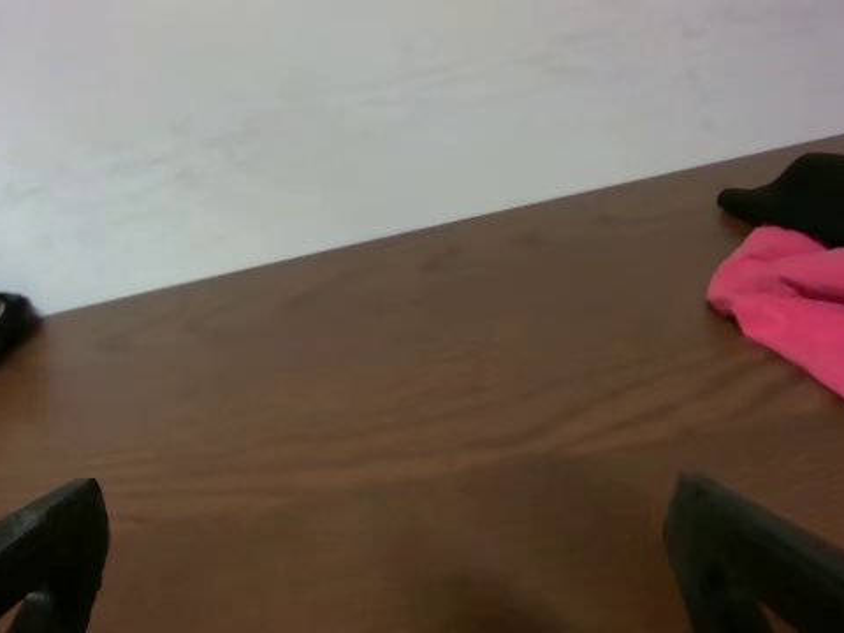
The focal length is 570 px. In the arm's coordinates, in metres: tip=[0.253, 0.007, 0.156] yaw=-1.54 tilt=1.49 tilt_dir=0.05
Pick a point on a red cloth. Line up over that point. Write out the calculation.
Red cloth: pixel (837, 306)
Going straight down, the gripper lands: below the image
Gap right in the image ≈ 0.236 m
Gap up in the image ≈ 0.229 m
Image right, in the arm's axes = (cos(yaw), sin(yaw)) = (cos(-1.54), sin(-1.54)) = (0.031, -1.000)
Image up, in the arm's axes = (-sin(yaw), cos(yaw)) = (1.000, 0.031)
Move = gap right * image right + gap up * image up = 0.236 * (0.031, -1.000) + 0.229 * (1.000, 0.031) = (0.236, -0.229) m
Target = tip + move = (0.253, 0.007) + (0.236, -0.229) = (0.489, -0.222) m
Distance to move = sqrt(0.236^2 + (-0.229)^2) = 0.329 m
Lined up already (within 0.02 m)? 0.329 >= 0.02, so no
